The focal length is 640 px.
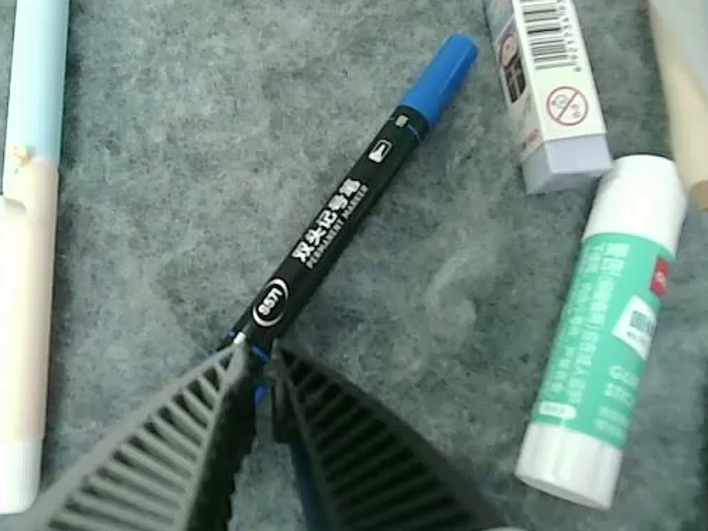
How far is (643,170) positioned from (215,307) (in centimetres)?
11.2

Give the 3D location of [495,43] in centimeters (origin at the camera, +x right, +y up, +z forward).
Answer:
(3.9, 6.1, 18.1)

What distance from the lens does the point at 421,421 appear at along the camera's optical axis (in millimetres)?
158

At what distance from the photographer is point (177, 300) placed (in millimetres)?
156

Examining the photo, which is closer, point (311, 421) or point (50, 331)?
point (311, 421)

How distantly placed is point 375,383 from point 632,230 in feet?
0.238

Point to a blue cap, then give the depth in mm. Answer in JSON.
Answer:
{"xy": [441, 78], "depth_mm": 168}

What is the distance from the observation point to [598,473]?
0.458 ft

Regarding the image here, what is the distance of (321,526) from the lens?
0.091 meters

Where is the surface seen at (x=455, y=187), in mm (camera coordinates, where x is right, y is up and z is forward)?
(27, 21, 173)

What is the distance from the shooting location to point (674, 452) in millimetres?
161

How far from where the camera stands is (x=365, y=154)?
0.161 metres

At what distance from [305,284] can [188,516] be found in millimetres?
74

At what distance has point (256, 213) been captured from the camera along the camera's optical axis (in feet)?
0.534

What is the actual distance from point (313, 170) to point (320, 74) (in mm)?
27

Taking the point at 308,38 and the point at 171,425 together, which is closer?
the point at 171,425

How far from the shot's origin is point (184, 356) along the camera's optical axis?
153 millimetres
